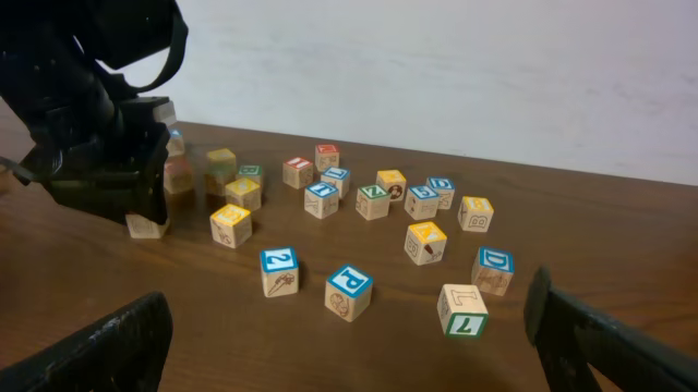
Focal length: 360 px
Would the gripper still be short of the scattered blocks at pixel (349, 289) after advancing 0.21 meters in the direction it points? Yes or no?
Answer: No.
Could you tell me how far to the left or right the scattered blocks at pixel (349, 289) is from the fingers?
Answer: 0.002 meters right.
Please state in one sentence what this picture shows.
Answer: The picture shows numerous wooden toy blocks with coloured letters and pictures scattered across a brown surface, with black robotic or gripper equipment visible at the edges.
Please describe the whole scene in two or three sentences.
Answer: Many small wooden blocks, decorated in blue, yellow, green and red, are spread over a dark brown surface in front of a plain pale wall. A black mechanical device extends into view from the upper left and partly hides some of the blocks. Two dark gripper fingers appear at the lower left and lower right edges of the image.
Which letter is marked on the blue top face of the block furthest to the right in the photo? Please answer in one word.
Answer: D
